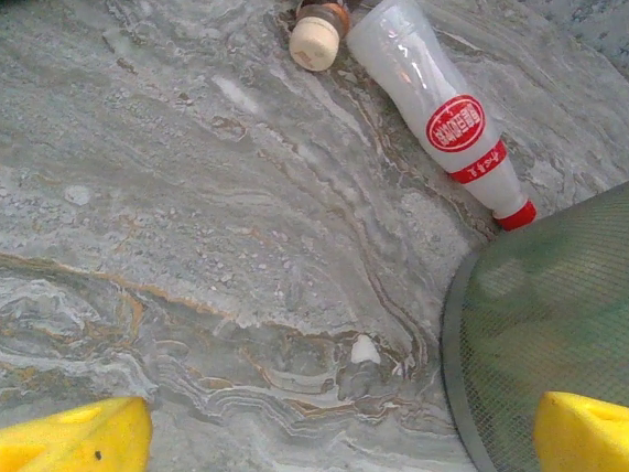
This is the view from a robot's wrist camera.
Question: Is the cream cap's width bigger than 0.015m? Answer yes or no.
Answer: Yes

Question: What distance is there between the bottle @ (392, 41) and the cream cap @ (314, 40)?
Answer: Roughly 0.054m

